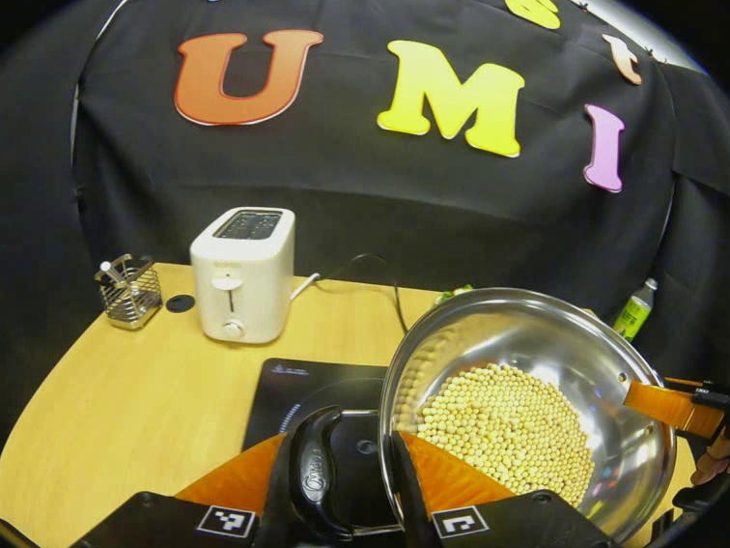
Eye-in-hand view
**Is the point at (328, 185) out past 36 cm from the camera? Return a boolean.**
true

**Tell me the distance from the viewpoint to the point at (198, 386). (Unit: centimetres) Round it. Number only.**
31

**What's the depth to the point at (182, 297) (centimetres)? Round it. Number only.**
49

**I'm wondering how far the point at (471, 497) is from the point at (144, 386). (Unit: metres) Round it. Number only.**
0.39

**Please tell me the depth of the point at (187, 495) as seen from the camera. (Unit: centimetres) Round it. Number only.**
6

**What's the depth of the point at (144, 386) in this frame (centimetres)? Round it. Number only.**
29

